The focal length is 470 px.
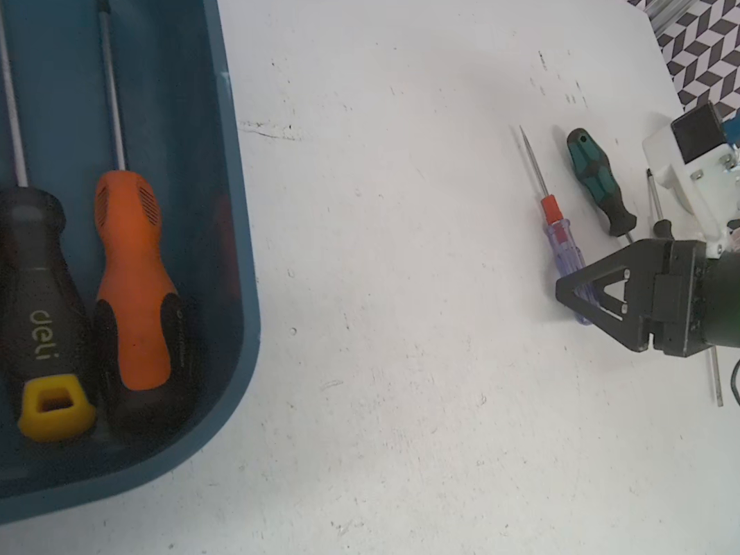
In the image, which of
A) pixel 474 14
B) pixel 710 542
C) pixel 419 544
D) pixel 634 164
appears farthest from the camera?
pixel 634 164

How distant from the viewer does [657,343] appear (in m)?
0.271

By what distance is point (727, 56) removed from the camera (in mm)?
645

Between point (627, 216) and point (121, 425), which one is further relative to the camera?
point (627, 216)

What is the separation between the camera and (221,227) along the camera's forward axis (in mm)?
198

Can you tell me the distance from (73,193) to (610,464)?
0.365m

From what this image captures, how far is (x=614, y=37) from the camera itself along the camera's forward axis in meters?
0.621

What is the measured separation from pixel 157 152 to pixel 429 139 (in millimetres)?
190

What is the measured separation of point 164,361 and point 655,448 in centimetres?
37.9

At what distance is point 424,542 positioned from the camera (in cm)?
24.1

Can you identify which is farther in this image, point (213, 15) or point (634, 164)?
point (634, 164)

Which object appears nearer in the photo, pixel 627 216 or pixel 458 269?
pixel 458 269

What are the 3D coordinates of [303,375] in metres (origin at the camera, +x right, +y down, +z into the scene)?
(-0.032, 0.049, 0.246)

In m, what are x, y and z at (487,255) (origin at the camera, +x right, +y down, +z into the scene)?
(0.091, -0.014, 0.342)

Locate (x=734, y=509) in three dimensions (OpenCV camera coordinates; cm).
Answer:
(34.6, 20.7, 38.3)

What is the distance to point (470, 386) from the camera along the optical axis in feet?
0.956

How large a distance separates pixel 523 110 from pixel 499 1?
13.2 centimetres

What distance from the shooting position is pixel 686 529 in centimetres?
34.2

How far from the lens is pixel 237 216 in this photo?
0.190 metres

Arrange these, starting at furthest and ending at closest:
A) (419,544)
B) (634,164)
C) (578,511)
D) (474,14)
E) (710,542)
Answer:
(634,164) → (474,14) → (710,542) → (578,511) → (419,544)

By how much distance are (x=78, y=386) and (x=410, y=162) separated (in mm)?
236

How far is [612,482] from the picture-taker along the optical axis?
321 mm

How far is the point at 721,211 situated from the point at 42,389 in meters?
0.347
